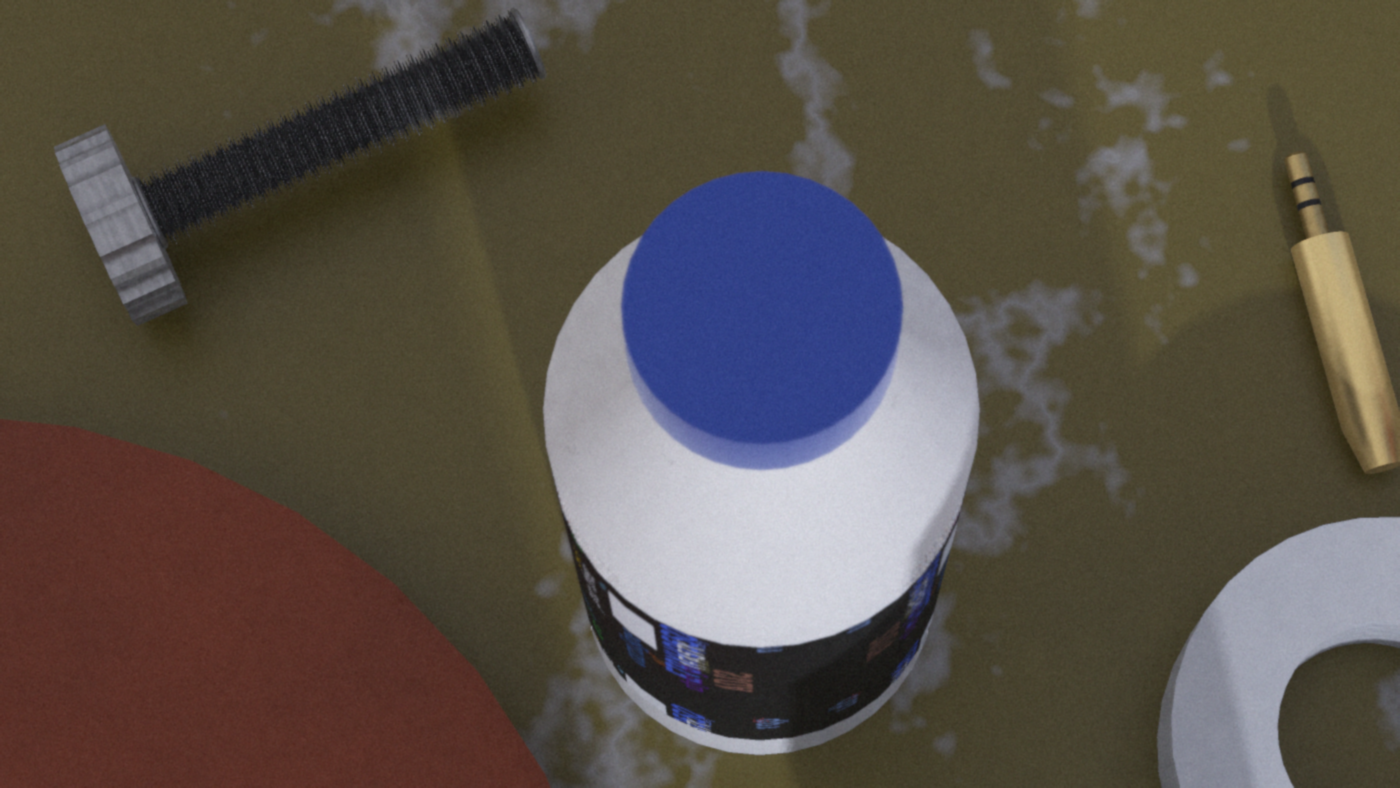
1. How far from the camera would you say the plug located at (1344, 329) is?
About 55.0cm.
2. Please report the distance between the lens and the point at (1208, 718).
Looks like 52.7cm.
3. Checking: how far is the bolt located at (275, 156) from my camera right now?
It's 54.9cm away.
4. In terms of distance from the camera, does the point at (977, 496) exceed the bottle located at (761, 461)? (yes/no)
yes
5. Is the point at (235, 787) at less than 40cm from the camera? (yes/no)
no
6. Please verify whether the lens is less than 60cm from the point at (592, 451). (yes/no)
yes
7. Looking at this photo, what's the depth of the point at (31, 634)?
It's about 54.1cm away.
